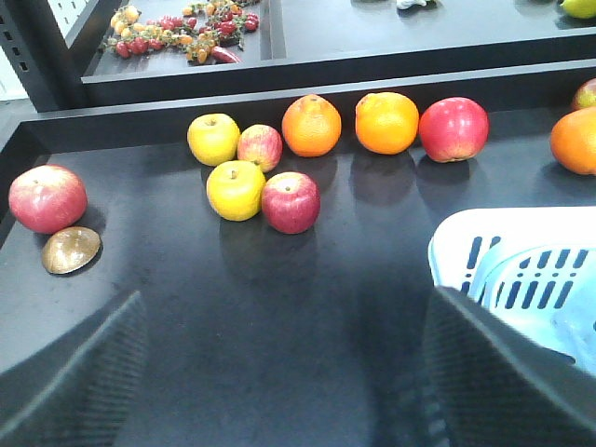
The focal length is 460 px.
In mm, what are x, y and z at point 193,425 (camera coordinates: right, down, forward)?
(-89, 213, 445)

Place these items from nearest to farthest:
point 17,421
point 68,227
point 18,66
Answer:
point 17,421 < point 68,227 < point 18,66

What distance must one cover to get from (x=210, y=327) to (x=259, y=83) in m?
0.470

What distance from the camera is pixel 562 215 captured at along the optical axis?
0.399 meters

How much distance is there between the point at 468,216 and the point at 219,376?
11.51 inches

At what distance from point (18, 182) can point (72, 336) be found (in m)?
0.601

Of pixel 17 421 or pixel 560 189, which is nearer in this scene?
pixel 17 421

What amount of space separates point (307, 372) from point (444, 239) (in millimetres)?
196

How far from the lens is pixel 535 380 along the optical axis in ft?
0.247

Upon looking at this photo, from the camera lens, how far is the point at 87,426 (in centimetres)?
8.4

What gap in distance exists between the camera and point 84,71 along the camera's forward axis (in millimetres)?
974

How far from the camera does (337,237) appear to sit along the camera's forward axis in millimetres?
602

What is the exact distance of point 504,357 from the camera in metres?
0.084

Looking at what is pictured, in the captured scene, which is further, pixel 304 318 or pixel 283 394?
pixel 304 318

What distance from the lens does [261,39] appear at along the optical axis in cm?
104.4

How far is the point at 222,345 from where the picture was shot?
0.502 meters

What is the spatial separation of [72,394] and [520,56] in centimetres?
90.9

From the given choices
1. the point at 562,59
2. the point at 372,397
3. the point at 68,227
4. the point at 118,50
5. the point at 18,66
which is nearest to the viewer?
the point at 372,397

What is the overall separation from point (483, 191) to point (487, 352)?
60.4 centimetres

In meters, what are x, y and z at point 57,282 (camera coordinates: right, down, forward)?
(-0.287, 0.100, 0.583)

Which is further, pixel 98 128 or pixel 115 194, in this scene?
pixel 98 128

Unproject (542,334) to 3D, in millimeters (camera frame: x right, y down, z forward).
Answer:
(265, 137, 484)

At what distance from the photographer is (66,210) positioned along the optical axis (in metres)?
0.613
